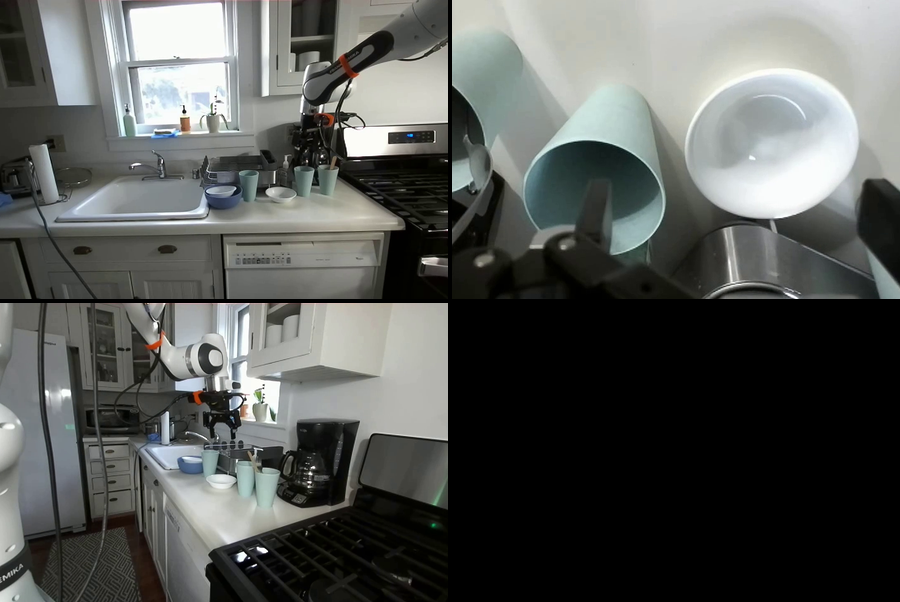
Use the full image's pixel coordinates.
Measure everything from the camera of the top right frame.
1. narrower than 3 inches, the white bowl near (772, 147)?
Nope.
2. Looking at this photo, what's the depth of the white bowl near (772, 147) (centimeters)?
40.0 centimeters.
